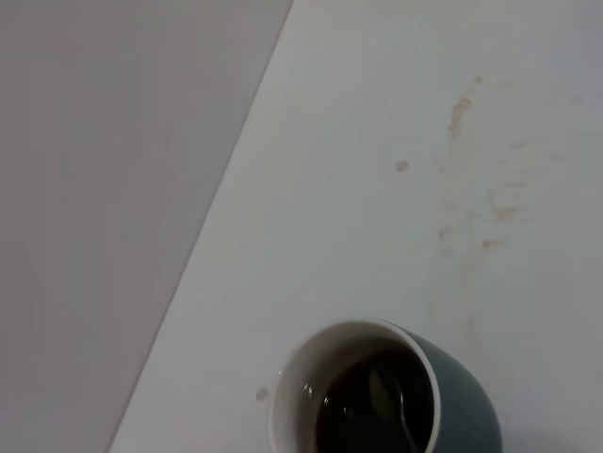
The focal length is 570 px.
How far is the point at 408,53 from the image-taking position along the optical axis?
44.9 cm

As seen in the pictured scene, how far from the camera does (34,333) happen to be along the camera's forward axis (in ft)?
1.190

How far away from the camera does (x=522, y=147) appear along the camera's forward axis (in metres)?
0.356

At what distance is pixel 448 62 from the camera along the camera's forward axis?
0.422 meters

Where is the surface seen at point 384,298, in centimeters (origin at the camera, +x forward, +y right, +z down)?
(35.6, 5.6, 4.3)

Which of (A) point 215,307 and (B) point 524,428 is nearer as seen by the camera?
(B) point 524,428

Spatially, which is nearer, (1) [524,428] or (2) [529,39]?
(1) [524,428]

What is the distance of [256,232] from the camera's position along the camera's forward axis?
44.3cm

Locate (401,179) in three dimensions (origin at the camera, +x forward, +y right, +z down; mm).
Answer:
(393, 73, -34)

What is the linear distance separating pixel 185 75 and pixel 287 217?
142mm

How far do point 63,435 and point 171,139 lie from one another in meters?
0.224

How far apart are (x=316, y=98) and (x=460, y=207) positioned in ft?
0.580

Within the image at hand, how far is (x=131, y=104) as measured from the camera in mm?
415

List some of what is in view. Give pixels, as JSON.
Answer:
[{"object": "blue spoon", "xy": [388, 396]}]

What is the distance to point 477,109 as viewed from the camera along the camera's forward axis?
15.29 inches

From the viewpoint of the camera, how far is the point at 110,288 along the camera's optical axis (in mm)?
410

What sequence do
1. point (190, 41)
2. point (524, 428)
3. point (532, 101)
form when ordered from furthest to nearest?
point (190, 41) → point (532, 101) → point (524, 428)

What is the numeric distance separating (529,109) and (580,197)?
0.244 feet
